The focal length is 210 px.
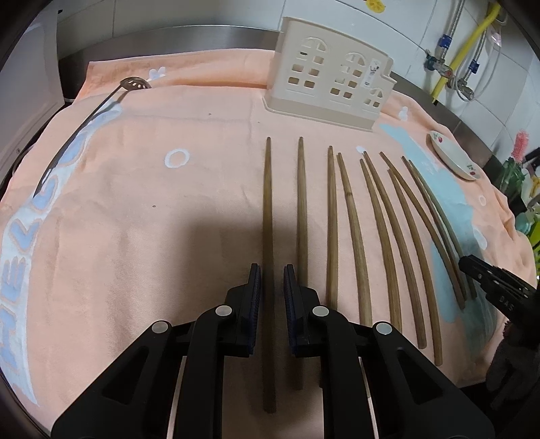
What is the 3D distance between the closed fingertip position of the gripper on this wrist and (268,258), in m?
0.010

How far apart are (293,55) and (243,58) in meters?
0.126

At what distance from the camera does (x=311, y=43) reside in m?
0.184

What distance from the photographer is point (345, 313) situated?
0.398 ft

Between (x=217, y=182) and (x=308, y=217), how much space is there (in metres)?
0.080

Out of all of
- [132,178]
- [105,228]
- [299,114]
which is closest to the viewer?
[105,228]

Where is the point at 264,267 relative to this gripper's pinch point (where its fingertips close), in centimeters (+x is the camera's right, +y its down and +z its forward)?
(-0.5, -0.3, 0.0)

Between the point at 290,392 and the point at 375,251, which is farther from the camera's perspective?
the point at 375,251

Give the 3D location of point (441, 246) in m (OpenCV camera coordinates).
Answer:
(0.195, 0.033, 0.178)

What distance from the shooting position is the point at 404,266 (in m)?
0.153

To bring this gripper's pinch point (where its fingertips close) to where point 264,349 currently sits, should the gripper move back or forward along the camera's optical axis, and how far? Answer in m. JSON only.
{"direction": "back", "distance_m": 0.031}

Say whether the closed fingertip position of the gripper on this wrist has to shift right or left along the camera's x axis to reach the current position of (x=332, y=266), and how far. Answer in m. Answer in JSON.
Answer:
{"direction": "right", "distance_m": 0.043}

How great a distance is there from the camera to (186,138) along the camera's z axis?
19.0 centimetres

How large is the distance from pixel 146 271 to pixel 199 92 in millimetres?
277

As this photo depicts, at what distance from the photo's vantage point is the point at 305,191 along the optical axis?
7.04 inches

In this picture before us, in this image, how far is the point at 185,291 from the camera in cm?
11.0

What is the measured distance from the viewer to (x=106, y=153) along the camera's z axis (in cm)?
15.2

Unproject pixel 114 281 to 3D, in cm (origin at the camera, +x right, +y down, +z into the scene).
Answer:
(-9.9, 3.9, 9.9)

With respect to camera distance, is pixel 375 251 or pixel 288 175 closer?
pixel 375 251

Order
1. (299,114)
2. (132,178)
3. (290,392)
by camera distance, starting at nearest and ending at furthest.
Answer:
(290,392) → (132,178) → (299,114)

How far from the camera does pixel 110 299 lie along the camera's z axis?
0.299 feet

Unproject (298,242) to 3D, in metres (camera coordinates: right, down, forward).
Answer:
(0.019, 0.018, 0.147)

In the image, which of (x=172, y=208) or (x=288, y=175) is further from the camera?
(x=288, y=175)

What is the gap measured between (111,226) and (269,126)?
0.659 ft

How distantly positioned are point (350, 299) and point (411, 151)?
34.2cm

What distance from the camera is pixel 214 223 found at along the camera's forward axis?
0.142 metres

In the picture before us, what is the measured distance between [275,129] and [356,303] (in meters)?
0.204
